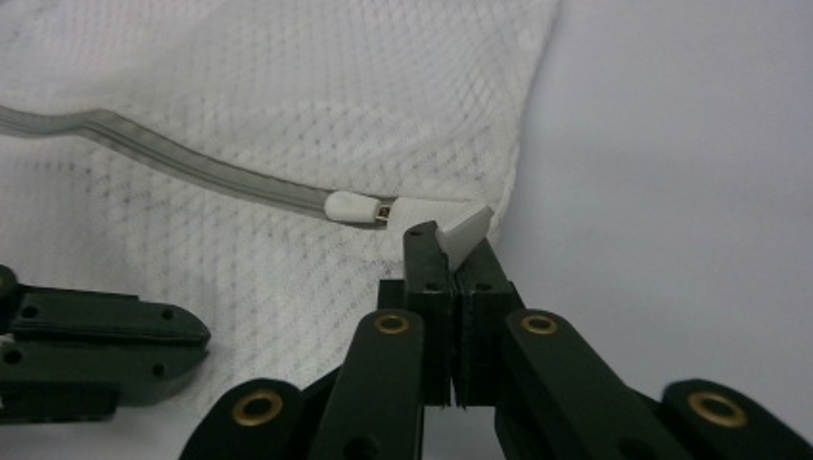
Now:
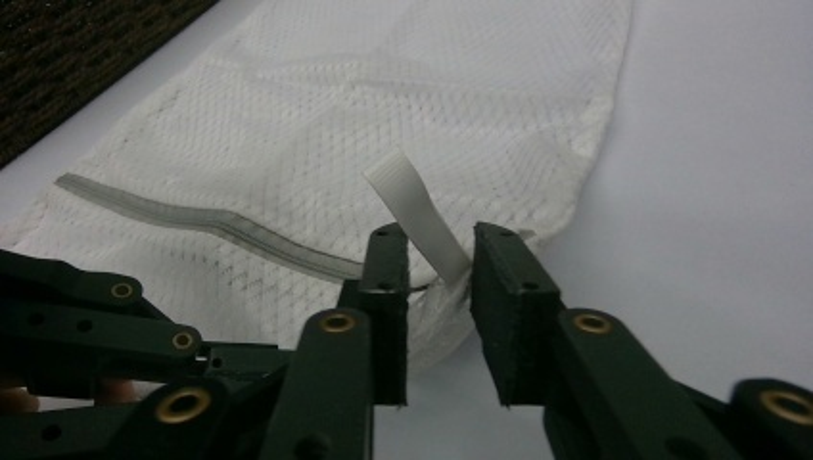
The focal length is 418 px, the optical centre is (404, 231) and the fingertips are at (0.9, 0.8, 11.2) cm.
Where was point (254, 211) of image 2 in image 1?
[137, 110]
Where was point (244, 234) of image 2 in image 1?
[124, 138]
